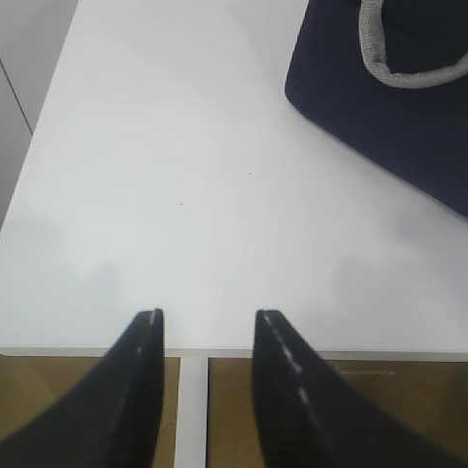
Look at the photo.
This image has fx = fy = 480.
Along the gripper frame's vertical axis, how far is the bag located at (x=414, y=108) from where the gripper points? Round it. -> You'd move 3cm up.
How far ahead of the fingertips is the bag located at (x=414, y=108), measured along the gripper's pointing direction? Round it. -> 23cm ahead.
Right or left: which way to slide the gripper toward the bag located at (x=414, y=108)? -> Right, that's it.
